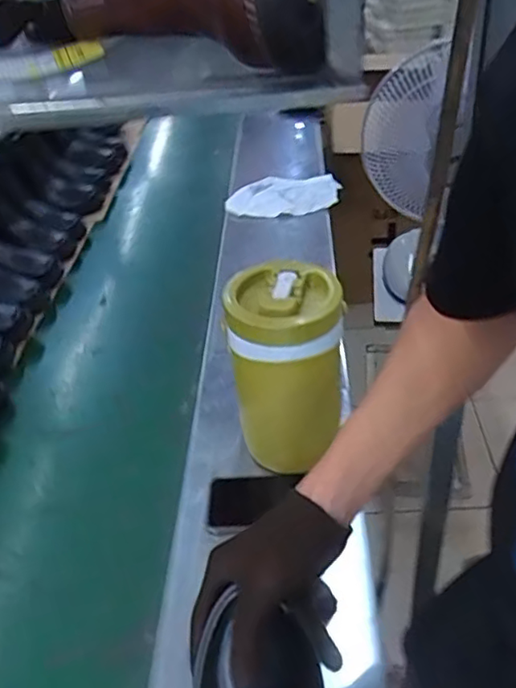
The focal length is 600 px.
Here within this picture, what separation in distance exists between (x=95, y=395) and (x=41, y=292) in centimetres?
28.7

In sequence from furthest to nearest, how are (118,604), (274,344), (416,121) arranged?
(416,121), (118,604), (274,344)

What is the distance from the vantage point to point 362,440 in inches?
16.83

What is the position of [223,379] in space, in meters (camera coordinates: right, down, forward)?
(-0.055, 0.058, 0.967)

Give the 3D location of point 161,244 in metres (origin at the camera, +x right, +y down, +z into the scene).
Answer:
(-0.230, -0.237, 1.445)

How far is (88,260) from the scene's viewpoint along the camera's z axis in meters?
1.316

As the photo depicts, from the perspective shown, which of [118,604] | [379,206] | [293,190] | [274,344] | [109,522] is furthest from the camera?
[379,206]

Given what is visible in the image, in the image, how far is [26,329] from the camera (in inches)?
41.80

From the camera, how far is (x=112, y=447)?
2.976 feet

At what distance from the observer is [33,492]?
0.849m

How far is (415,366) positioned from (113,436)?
606 mm

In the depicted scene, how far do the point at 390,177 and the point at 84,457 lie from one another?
71.9cm

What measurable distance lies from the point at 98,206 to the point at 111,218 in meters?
0.042

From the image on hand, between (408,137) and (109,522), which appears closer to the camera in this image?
(109,522)

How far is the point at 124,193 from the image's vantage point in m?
1.514

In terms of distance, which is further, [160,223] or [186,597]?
[160,223]

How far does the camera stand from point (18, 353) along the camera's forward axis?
1.037m

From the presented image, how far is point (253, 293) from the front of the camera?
2.203 ft

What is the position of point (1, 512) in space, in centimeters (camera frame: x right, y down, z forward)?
(-34.6, 22.8, 81.7)

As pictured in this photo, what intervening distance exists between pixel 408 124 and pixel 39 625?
926 millimetres

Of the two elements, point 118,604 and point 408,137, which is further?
point 408,137

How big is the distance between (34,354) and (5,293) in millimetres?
138

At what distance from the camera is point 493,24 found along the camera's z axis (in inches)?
16.22
